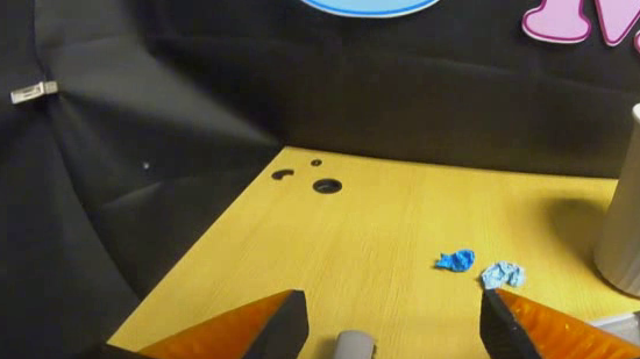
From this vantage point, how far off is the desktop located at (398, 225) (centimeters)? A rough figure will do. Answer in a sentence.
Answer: Seen from the camera, the desktop located at (398, 225) lies at a depth of 58 cm.
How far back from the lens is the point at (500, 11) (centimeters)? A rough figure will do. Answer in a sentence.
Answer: The estimated depth of the point at (500, 11) from the camera is 47 cm.
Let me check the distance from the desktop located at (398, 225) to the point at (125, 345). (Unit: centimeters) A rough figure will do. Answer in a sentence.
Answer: The distance from the desktop located at (398, 225) to the point at (125, 345) is 45 cm.
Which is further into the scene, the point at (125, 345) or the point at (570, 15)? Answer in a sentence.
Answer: Out of the point at (125, 345) and the point at (570, 15), the one further from the camera is the point at (570, 15).
